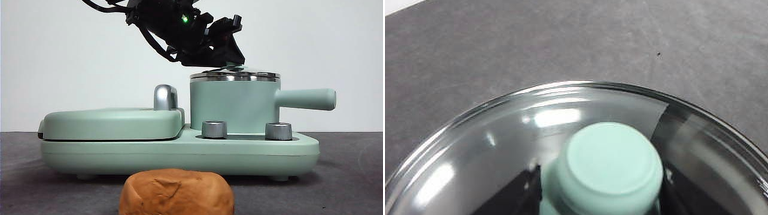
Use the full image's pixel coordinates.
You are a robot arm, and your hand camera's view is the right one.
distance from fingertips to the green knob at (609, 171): 1.6 centimeters
